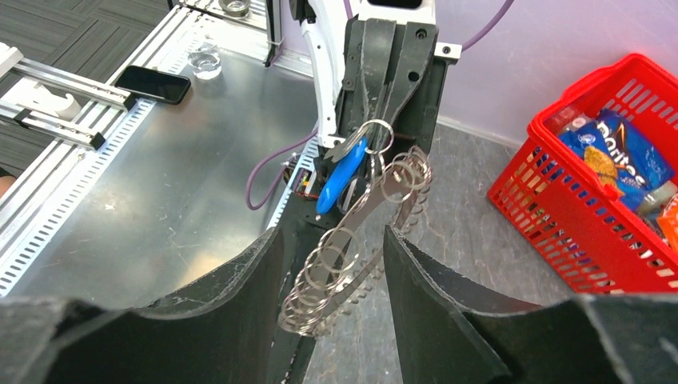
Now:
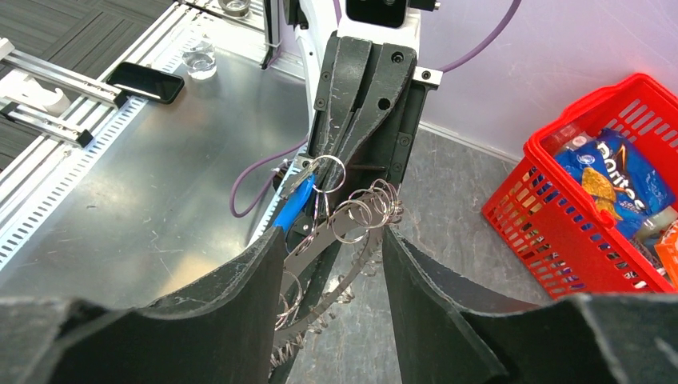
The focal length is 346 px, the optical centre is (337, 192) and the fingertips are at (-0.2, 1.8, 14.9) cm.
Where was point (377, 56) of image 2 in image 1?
[402, 34]
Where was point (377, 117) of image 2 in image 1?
[409, 88]
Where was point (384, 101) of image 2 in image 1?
[414, 74]
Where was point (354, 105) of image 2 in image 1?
[386, 79]
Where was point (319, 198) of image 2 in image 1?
[369, 159]
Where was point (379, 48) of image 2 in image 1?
[402, 27]
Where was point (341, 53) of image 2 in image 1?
[368, 33]
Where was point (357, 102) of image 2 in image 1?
[388, 77]
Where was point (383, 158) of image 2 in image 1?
[412, 130]
